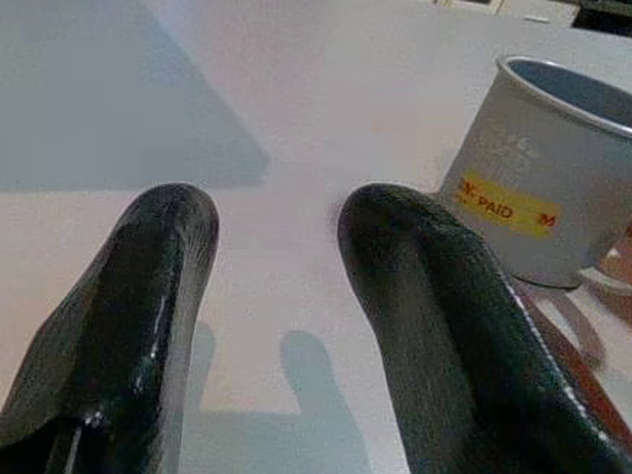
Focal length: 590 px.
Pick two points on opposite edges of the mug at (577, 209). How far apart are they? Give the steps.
True size ≈ 10.4 cm
Edge pixels: (546, 286), (625, 91)
Size in pixels = √((625 - 546)² + (286 - 91)²) = 210 px
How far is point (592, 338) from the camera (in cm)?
24.0
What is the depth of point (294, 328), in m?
0.198
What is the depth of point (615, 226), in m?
0.252
